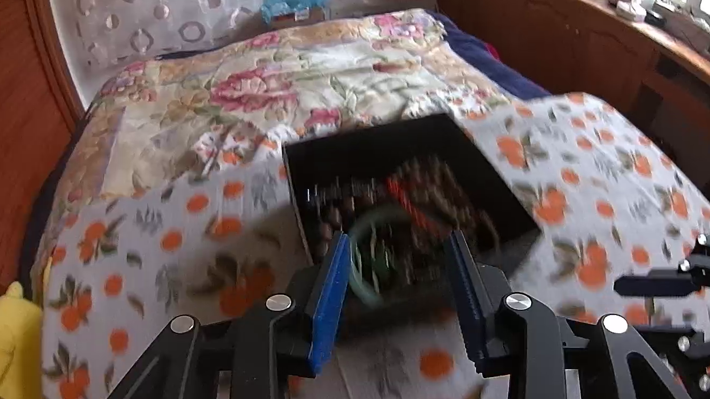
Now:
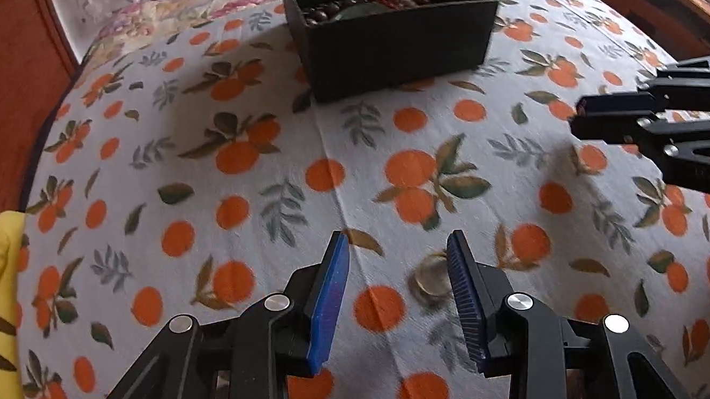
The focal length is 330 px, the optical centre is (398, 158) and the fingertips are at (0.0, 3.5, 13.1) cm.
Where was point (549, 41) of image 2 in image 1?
[580, 217]
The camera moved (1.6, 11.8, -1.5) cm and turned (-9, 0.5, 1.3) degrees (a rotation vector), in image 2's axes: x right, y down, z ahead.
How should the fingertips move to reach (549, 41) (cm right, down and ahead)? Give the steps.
Match in image 1: (580, 217)
Lens distortion: too large to triangulate
Depth ≈ 27.4 cm
Right of the camera ≈ 14.2 cm
Down from the camera ≈ -11.0 cm
From the fingertips = (right, down, depth) - fingertips = (14.2, -11.0, 27.4) - (0.0, 3.5, 13.1) = (14.2, -14.5, 14.3) cm
Between the fingers? no
